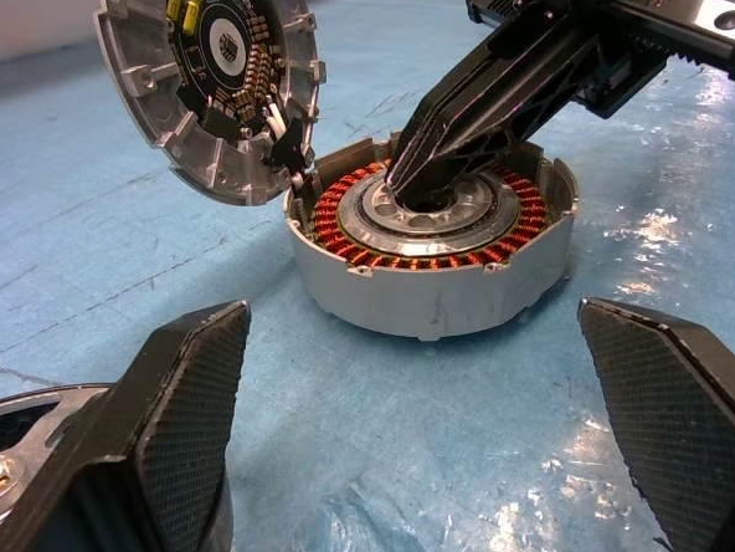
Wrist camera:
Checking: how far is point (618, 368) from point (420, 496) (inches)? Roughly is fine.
2 in
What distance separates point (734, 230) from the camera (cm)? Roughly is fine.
18 cm
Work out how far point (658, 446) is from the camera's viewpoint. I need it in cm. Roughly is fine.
8 cm
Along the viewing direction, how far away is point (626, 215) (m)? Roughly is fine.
0.20 m
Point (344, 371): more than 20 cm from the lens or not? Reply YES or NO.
NO
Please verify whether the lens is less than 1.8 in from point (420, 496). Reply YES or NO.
NO
